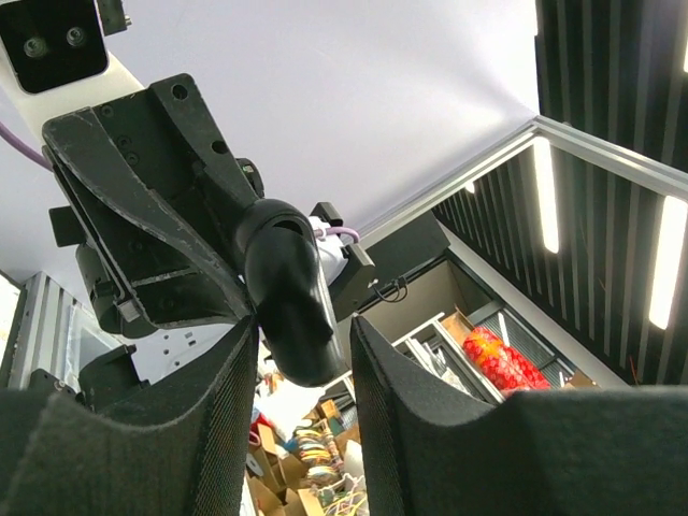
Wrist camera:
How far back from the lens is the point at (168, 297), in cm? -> 20.6 cm
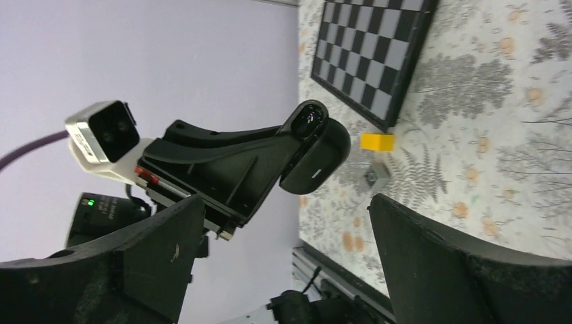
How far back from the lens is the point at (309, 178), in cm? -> 20.3 cm
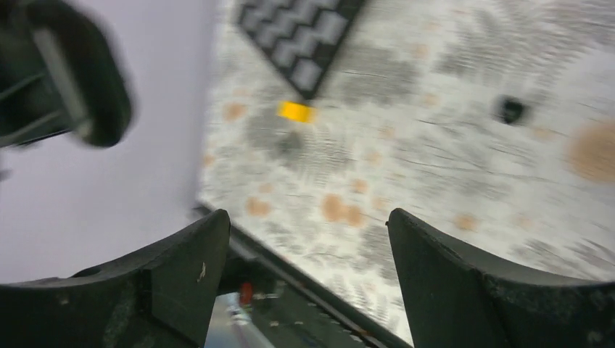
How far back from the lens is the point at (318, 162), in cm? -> 46.7 cm
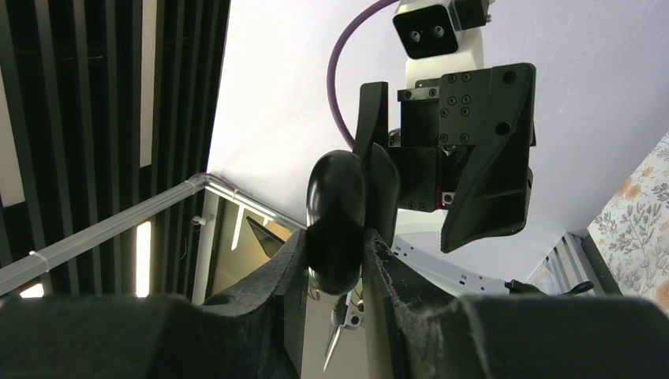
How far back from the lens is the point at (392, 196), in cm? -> 15.6 cm
